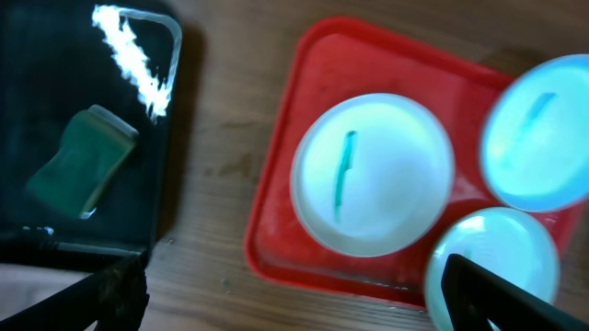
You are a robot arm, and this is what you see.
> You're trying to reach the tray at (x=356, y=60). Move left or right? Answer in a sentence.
For alignment with the tray at (x=356, y=60), the direction of travel is right.
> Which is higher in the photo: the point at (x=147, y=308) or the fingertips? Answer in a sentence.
In the photo, the fingertips appear higher than the point at (x=147, y=308).
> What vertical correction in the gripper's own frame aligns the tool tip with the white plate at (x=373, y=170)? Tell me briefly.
The gripper should go 8.4 centimeters down.
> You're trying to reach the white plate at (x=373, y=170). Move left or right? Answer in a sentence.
For alignment with the white plate at (x=373, y=170), the direction of travel is right.
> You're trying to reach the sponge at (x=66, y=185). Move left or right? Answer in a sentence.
For alignment with the sponge at (x=66, y=185), the direction of travel is left.
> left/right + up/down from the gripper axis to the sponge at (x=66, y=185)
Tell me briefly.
You'd move 21.9 centimeters left and 6.9 centimeters down.
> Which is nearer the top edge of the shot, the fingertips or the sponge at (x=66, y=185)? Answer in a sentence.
The sponge at (x=66, y=185) is closer to the top edge than the fingertips.
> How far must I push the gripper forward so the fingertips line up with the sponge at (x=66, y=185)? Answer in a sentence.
Along the tool axis, the sponge at (x=66, y=185) sits beyond the tool tip by 17.5 centimeters.
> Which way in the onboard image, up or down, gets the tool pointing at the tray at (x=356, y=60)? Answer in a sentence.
To line up on the tray at (x=356, y=60), the camera view shows the gripper should go up.
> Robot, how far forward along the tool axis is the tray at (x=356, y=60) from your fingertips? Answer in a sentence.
The forward offset of the tray at (x=356, y=60) from the gripper's fingertips along the approach axis is 27.0 centimeters.
